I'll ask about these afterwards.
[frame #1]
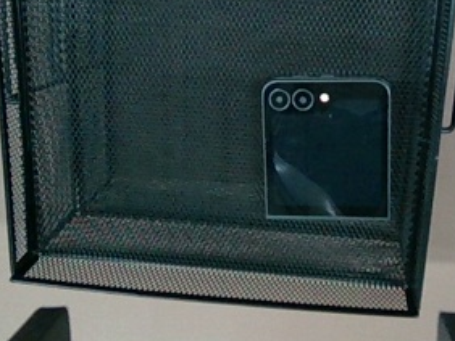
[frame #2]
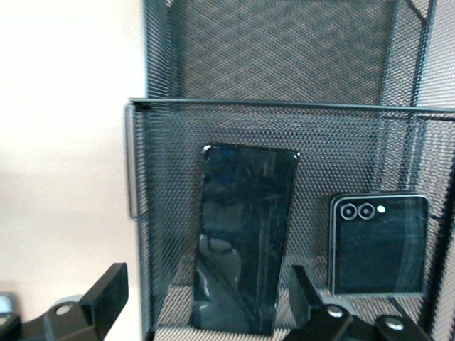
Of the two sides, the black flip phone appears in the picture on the right.
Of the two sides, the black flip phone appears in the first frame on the right.
